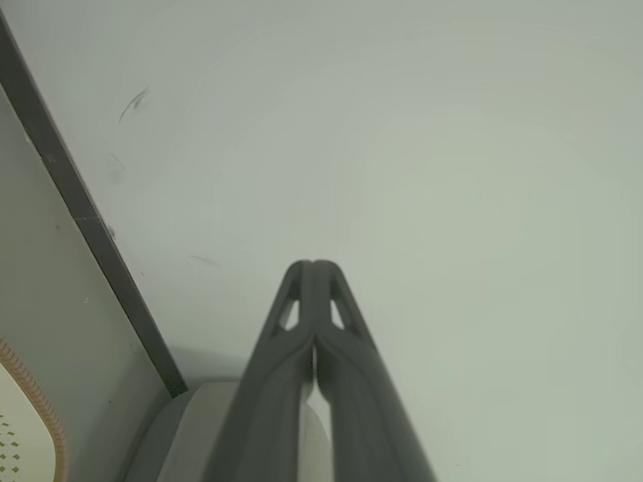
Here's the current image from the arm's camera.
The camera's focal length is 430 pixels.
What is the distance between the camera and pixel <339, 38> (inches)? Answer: 19.3 in.
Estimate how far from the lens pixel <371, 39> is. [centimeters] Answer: 48.6 cm.
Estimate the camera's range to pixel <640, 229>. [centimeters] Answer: 59.5 cm.
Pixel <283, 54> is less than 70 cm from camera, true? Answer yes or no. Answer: Yes.
